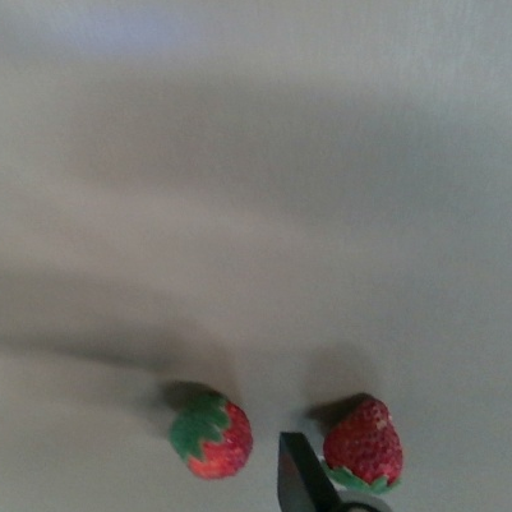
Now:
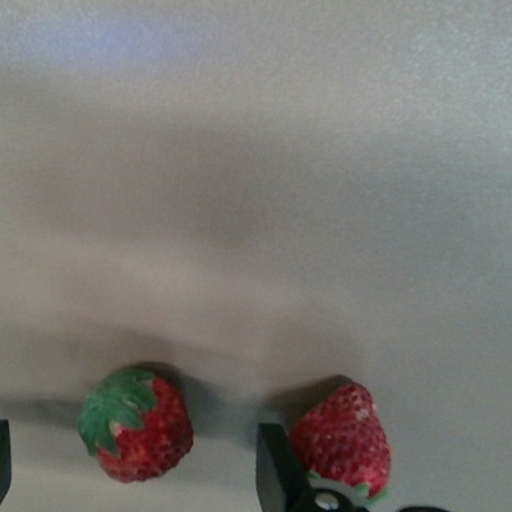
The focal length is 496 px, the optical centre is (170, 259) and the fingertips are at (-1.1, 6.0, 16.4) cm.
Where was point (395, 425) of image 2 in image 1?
[406, 428]
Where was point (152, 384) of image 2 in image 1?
[226, 409]
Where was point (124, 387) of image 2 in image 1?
[205, 412]
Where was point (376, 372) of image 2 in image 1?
[391, 389]
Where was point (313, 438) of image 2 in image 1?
[344, 443]
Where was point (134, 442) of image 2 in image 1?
[216, 452]
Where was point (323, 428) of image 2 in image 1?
[352, 435]
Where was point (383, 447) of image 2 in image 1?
[397, 448]
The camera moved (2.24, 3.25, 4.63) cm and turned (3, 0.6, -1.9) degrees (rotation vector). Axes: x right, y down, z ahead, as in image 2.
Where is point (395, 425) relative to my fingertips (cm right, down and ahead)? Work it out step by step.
In image 1: (406, 428)
Lens distortion: small
Without the rotation = (406, 428) rotated by (-3, -0.6, 1.9) degrees = (398, 464)
Disparity in y = 464 - 425 = 39 px
Pixels from centre = 464 - 259 = 205 px
Depth = (focal length * move down - pixels from centre * move ahead) / disparity = (496 * 3.25 - 205 * 4.63) / 39 = (1612 - 949.15) / 39 = 662.85 / 39 = 17.0 cm
Right of the camera = (x - centre x) * depth / focal length = (395 - 170) * 17.0 / 496 = 7.7 cm
Down from the camera = (y - centre y) * depth / focal length = (425 - 259) * 17.0 / 496 = 5.7 cm
From the fingertips = (right, down, depth) - fingertips = (7.7, 5.7, 17.0) - (-1.1, 6.0, 16.4) = (8.8, -0.3, 0.6) cm
Would the fingertips close on that exact spot? no
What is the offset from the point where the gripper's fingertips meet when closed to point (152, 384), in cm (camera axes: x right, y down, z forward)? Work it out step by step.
In image 1: (226, 409)
Lens distortion: small
Without the rotation = (226, 409) rotated by (-3, -0.6, 1.9) degrees = (216, 439)
Disparity in x = 216 - 152 = 64 px
Pixels from centre = 216 - 170 = 46 px
Depth = (focal length * move right - pixels from centre * move ahead) / disparity = (496 * 2.24 - 46 * 4.63) / 64 = (1111.04 - 212.98) / 64 = 898.06 / 64 = 14.0 cm
Right of the camera = (x - centre x) * depth / focal length = (152 - 170) * 14.0 / 496 = -0.5 cm
Down from the camera = (y - centre y) * depth / focal length = (384 - 259) * 14.0 / 496 = 3.5 cm
From the fingertips = (right, down, depth) - fingertips = (-0.5, 3.5, 14.0) - (-1.1, 6.0, 16.4) = (0.6, -2.5, -2.4) cm
Would the fingertips close on that exact spot? no
